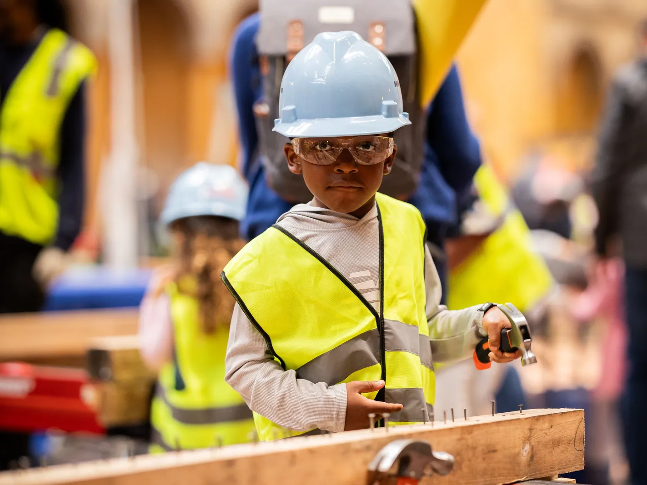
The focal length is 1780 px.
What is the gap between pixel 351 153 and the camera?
339 cm

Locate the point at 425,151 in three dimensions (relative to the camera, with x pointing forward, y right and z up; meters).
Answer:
(5.12, 0.29, 0.26)

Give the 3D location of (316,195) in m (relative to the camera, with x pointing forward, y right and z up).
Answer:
(3.53, -0.01, 0.09)

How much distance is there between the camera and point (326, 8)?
4309 millimetres

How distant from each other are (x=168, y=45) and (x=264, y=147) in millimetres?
21838

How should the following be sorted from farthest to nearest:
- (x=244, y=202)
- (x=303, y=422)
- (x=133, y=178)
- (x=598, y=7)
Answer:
(x=598, y=7)
(x=133, y=178)
(x=244, y=202)
(x=303, y=422)

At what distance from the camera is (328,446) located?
2.91m

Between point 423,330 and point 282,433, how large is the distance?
418 millimetres

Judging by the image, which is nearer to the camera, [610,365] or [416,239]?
[416,239]

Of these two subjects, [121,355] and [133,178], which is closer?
[121,355]

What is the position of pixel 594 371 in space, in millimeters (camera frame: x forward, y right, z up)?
(10584, 1613, -769)

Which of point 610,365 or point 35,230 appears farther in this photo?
point 610,365

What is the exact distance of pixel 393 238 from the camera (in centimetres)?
365

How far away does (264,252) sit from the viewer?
11.3 feet

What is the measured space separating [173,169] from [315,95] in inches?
922

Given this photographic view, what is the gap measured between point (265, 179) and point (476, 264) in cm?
233

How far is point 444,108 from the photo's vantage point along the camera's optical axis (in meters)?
5.09

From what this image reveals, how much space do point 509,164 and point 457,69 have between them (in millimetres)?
22065

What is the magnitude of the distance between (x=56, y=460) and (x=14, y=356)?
1.64 m

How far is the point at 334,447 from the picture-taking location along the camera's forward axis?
2.93 meters

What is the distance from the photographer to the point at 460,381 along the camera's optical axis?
547 centimetres

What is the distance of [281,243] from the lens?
11.4 feet

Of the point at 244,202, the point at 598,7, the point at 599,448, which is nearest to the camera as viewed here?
the point at 244,202
